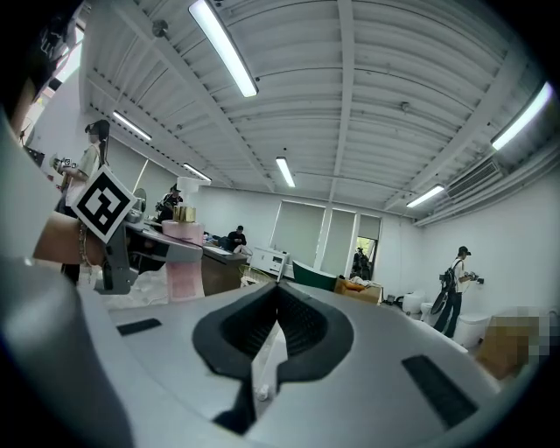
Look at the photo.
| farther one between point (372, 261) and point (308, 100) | point (372, 261) |
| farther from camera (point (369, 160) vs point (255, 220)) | point (255, 220) |
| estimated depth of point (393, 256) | 10.3 feet |
